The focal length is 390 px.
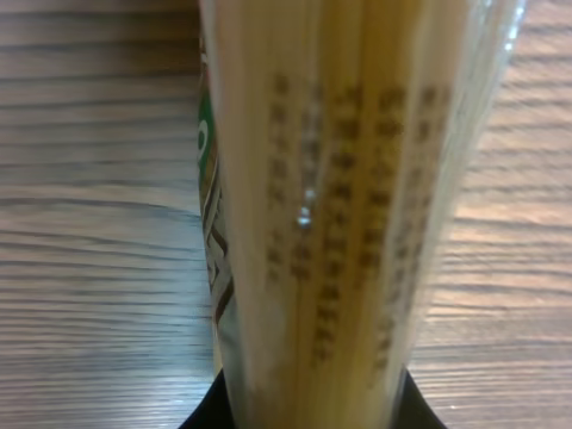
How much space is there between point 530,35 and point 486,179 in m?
0.047

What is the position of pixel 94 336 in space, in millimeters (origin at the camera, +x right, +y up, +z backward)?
(-74, -47, -153)

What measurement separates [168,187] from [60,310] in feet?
0.216

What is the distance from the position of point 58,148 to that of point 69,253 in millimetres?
38

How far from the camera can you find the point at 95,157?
0.121 meters

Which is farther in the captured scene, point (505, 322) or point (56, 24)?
point (505, 322)

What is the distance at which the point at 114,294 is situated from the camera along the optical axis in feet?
0.474

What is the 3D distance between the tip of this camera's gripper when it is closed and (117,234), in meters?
0.076

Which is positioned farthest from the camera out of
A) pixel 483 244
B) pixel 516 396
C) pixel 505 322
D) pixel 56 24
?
pixel 516 396

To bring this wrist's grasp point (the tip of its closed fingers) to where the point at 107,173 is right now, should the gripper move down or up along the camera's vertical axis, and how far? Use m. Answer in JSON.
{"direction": "up", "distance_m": 0.047}

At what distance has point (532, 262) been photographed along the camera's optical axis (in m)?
0.155

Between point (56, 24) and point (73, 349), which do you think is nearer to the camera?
point (56, 24)

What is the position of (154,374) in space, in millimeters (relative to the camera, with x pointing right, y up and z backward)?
(-55, -68, -165)

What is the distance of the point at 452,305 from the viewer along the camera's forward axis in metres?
0.162

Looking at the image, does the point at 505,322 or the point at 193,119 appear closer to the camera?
the point at 193,119

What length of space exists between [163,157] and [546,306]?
172 millimetres

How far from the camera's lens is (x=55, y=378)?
0.161 m

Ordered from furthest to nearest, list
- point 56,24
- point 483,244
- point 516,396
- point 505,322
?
1. point 516,396
2. point 505,322
3. point 483,244
4. point 56,24

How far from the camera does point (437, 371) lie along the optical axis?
0.180 m

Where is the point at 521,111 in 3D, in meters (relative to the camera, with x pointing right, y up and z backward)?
(0.078, 0.034, -0.125)

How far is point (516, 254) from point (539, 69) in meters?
0.072

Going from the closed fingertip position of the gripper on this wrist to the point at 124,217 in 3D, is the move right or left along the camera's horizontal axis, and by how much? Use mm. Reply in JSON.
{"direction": "left", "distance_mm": 57}

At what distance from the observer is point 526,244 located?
150 millimetres

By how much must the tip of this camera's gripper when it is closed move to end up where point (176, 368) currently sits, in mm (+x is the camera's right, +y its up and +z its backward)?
(-49, -31, -70)

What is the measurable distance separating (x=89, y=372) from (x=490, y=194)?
0.173m

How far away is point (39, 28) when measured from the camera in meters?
0.104

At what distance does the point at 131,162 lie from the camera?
122 mm
